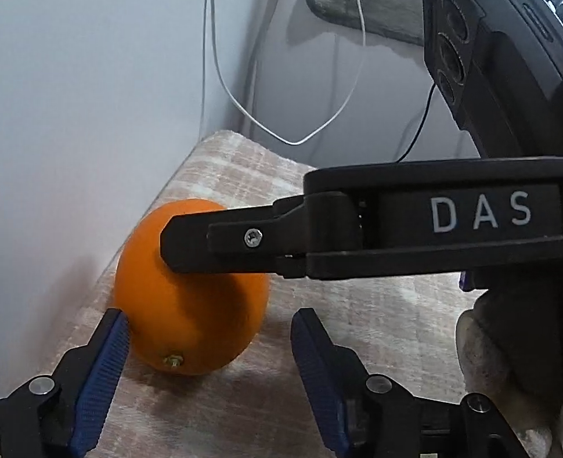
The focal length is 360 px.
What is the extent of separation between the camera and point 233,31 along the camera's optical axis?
0.28 m

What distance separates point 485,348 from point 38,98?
15.2 centimetres

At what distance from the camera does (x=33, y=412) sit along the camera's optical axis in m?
0.05

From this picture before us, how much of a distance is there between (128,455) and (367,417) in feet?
0.30

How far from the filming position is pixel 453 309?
0.727ft

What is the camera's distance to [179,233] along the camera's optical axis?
109 millimetres

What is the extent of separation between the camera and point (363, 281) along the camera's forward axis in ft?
0.71

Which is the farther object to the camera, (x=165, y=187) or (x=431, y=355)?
(x=165, y=187)

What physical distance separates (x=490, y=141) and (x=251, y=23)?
1.076 ft

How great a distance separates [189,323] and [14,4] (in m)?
0.11

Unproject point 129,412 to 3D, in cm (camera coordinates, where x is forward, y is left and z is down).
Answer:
(11.8, 5.7, 7.3)

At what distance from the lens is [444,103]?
0.42m

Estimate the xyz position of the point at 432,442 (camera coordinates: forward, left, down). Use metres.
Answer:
(0.063, -0.035, 0.045)

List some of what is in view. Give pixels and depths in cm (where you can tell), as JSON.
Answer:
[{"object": "white cable", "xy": [214, 41]}, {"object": "beige checked cloth", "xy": [247, 419], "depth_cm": 13.4}]

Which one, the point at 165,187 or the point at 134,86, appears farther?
the point at 165,187

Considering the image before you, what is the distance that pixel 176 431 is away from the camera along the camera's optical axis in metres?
0.12

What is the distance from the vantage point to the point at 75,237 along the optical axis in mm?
127

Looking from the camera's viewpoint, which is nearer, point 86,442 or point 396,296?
point 86,442
